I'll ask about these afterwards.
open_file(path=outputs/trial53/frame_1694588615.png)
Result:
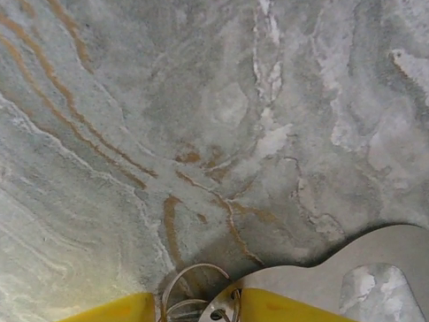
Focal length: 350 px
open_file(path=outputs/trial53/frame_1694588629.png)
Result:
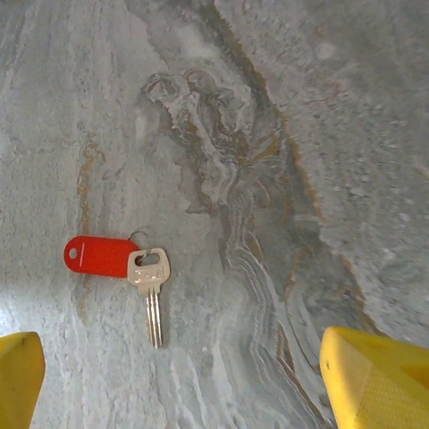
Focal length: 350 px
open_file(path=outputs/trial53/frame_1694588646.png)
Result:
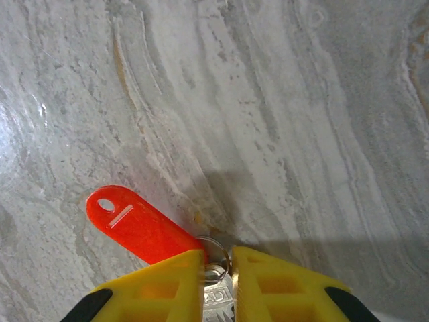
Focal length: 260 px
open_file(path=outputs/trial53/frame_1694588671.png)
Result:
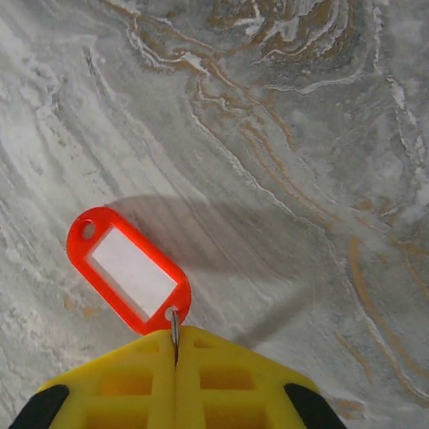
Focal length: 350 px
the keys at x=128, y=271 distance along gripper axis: 25 mm
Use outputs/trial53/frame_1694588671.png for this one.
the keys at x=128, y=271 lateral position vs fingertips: Left by 15 mm
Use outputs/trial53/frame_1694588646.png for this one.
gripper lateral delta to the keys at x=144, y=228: Left by 26 mm
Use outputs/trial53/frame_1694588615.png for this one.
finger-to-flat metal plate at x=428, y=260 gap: 75 mm
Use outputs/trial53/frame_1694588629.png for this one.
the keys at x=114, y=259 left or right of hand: Left
